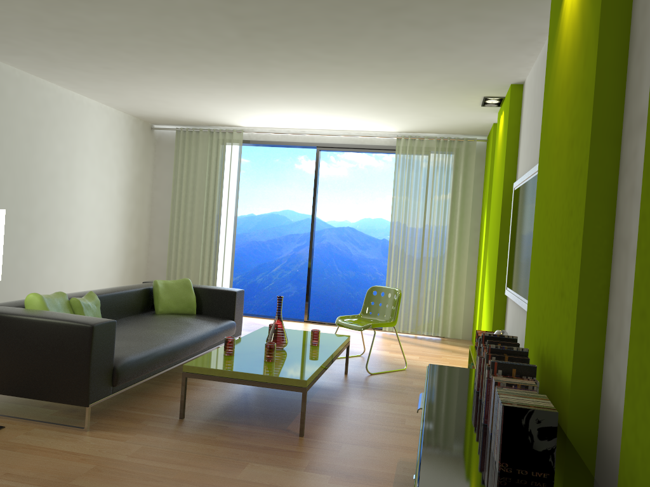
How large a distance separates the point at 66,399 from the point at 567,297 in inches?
108

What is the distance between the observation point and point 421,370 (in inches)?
213

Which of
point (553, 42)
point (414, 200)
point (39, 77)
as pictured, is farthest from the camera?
point (414, 200)

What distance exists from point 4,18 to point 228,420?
3.29 metres

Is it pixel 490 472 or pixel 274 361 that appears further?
pixel 274 361

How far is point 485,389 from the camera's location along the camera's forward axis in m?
2.06

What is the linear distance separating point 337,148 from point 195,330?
382 cm

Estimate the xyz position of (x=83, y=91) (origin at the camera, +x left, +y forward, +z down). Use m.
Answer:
(2.70, 6.29, -1.70)

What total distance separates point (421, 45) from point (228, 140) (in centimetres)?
432

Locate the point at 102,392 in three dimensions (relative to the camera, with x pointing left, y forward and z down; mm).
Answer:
(1330, 3365, 894)

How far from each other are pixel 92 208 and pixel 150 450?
14.8 feet

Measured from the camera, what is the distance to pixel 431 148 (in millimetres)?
7276

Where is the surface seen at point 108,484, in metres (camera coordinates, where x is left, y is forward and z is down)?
(1.00, 2.62, 1.12)

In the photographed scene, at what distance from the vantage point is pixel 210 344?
485 centimetres

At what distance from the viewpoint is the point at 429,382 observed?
263 cm

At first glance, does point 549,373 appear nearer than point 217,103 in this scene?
Yes

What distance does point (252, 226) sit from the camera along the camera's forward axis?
45.0ft

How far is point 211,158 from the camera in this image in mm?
7923

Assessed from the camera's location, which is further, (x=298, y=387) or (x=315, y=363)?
(x=315, y=363)

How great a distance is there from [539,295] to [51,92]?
5.45 m

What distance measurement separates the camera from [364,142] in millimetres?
7583

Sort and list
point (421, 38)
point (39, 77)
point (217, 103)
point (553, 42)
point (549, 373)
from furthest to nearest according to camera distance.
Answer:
1. point (217, 103)
2. point (39, 77)
3. point (421, 38)
4. point (553, 42)
5. point (549, 373)

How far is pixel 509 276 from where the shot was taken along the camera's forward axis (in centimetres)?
452
